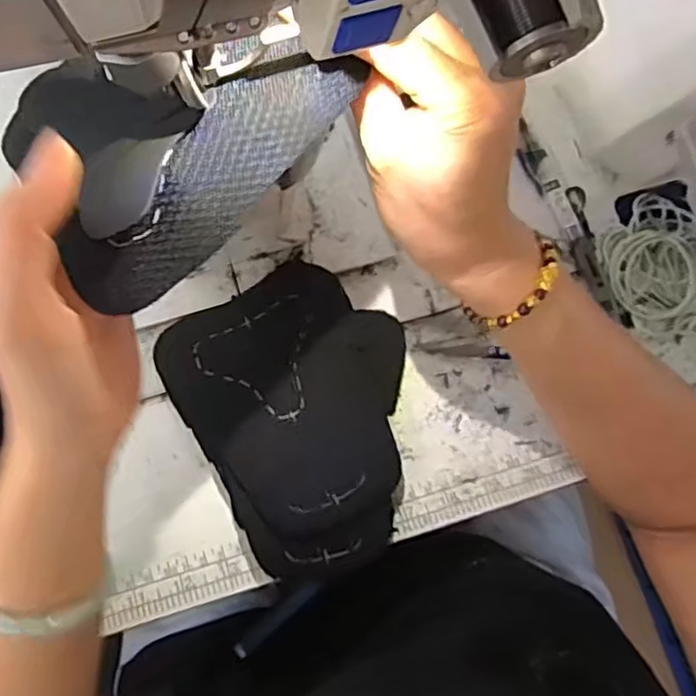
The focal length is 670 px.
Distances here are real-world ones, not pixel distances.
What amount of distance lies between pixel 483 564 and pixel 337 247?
0.724 ft

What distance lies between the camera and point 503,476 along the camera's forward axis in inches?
15.99

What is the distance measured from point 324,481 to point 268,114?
0.687 ft

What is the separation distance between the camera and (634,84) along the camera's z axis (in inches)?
15.43

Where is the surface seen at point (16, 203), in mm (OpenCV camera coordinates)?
(-100, -43, 186)

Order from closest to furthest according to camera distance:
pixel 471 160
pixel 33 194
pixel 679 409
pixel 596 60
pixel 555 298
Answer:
pixel 33 194 < pixel 471 160 < pixel 555 298 < pixel 679 409 < pixel 596 60

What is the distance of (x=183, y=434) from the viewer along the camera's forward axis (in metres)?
0.387

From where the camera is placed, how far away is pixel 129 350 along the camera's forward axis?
0.870ft

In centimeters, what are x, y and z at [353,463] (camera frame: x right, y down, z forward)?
(0.1, 6.1, 37.2)

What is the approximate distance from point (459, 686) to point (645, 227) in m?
0.288

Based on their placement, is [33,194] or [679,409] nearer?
[33,194]

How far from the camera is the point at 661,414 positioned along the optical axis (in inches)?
13.60

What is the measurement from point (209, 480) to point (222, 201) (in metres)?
0.205

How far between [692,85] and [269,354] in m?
0.267

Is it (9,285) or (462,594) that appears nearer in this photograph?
(9,285)

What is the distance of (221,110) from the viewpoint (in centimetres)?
22.4

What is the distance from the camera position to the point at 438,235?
269mm

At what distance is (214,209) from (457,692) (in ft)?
0.799

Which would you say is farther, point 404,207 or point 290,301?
point 290,301

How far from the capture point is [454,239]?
270 millimetres

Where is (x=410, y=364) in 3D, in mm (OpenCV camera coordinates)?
(35, 8, 413)

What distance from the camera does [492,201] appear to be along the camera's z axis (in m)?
0.266

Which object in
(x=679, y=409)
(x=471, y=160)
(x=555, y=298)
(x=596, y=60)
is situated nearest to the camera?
(x=471, y=160)
